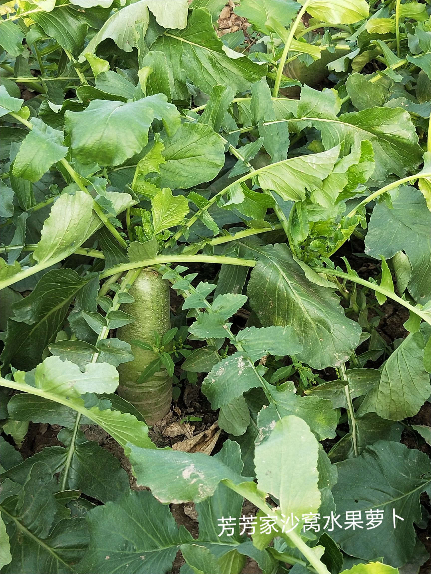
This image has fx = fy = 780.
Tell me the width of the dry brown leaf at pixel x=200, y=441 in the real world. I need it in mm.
23

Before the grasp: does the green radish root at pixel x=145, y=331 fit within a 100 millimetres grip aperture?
Yes.

